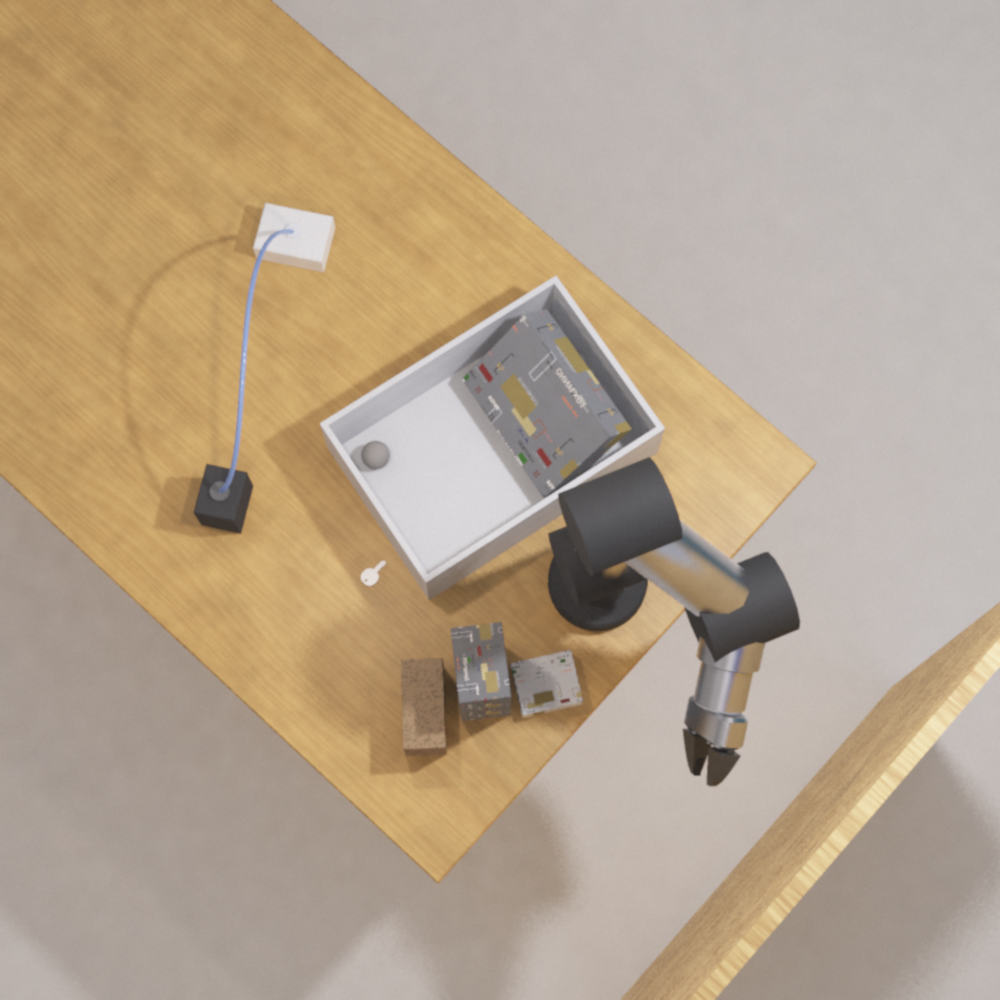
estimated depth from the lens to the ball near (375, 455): 2.66 m
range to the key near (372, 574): 2.66 m
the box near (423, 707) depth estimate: 2.54 m
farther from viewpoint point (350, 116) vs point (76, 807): Point (76, 807)
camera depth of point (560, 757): 3.33 m
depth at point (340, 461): 2.64 m
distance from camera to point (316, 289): 2.76 m
